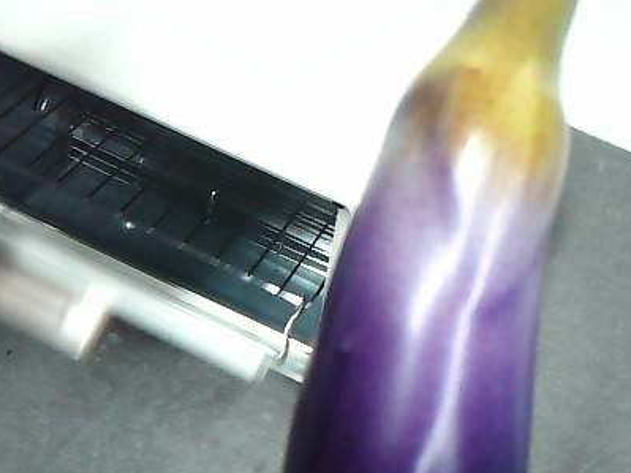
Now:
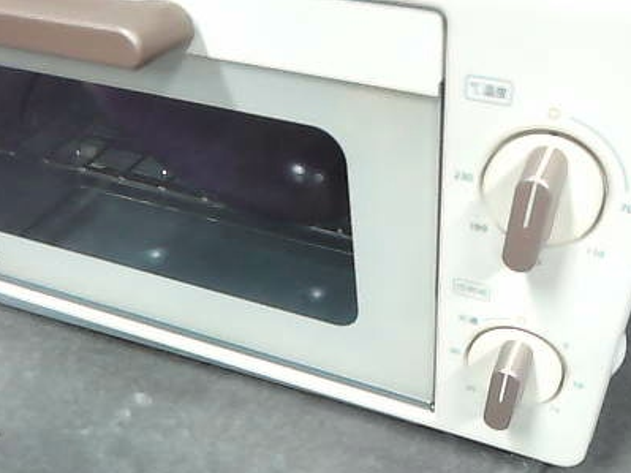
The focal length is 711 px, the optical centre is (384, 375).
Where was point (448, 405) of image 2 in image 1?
hidden
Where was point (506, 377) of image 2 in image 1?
hidden
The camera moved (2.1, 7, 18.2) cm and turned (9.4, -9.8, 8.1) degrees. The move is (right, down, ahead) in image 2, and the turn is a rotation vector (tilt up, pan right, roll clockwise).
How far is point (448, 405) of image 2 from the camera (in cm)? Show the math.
In image 1: hidden, so can't triangulate
Depth ≈ 29.5 cm
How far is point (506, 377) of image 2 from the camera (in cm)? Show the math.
In image 1: hidden, so can't triangulate
Depth ≈ 24.3 cm
